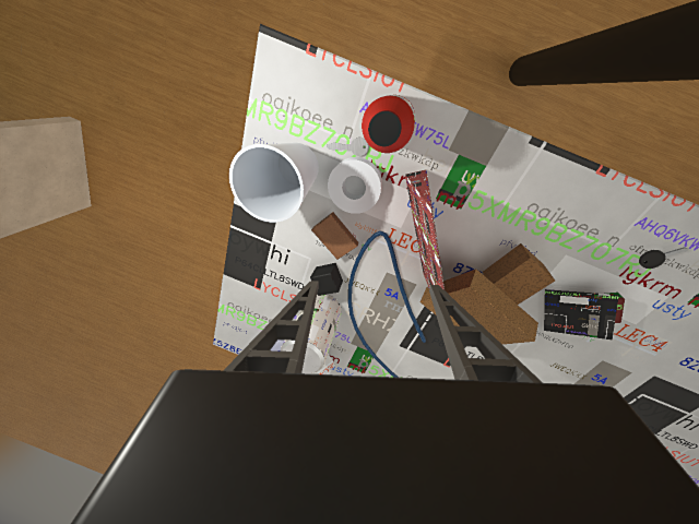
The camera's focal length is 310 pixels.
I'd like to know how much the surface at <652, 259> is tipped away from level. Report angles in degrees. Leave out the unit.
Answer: 1
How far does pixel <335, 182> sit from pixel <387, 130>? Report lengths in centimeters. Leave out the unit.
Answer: 14
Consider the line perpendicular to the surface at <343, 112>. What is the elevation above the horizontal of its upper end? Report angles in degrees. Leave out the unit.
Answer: 90
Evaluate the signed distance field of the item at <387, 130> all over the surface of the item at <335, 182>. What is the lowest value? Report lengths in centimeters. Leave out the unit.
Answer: 3
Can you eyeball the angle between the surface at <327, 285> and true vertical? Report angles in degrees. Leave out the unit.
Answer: 89
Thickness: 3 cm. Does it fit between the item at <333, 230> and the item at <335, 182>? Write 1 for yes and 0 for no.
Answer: 0
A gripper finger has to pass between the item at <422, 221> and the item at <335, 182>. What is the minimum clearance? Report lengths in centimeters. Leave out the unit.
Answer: 3
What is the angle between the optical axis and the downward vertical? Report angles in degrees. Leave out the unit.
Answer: 31
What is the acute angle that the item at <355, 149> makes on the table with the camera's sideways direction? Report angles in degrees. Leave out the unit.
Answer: 9
